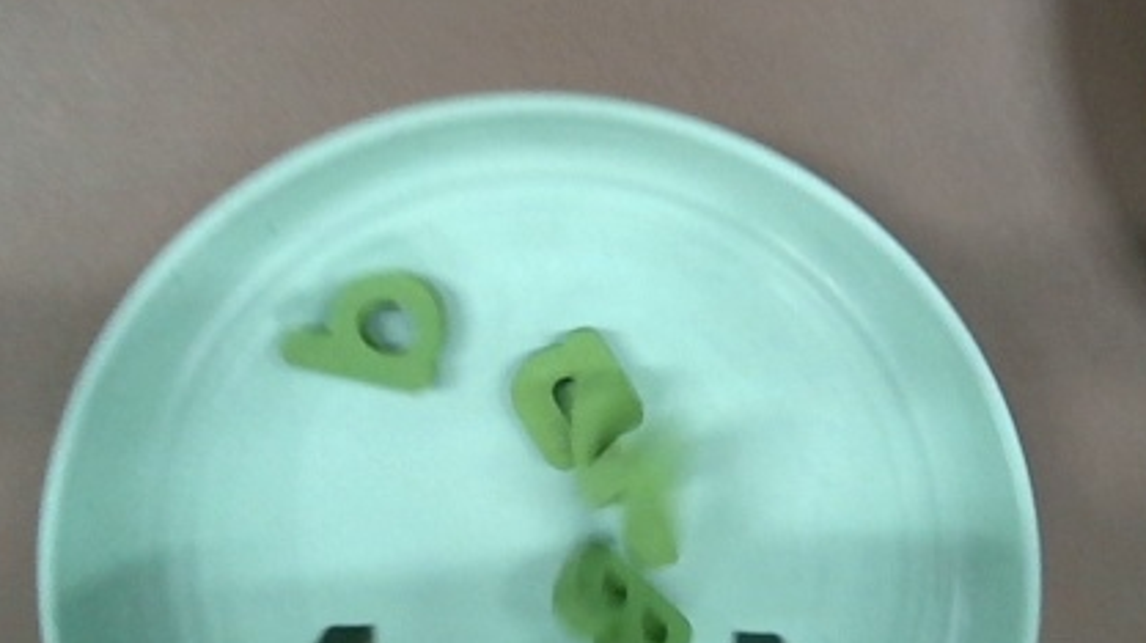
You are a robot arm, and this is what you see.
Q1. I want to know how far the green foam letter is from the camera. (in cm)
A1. 22.2 centimeters

